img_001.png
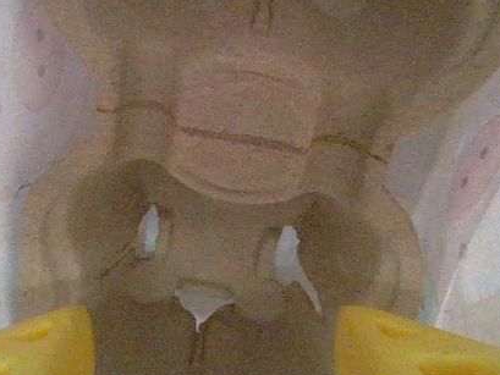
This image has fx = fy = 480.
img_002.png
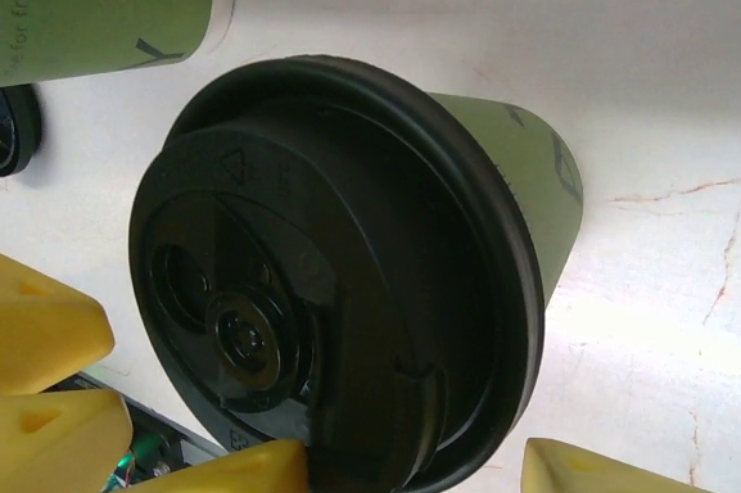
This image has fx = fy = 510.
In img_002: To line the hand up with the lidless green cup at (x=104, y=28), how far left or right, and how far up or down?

The offset is 4.1 in left and 2.9 in up.

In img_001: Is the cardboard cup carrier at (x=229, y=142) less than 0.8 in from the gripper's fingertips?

no

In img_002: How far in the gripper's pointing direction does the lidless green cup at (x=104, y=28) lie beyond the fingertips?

I'd say 4.7 in.

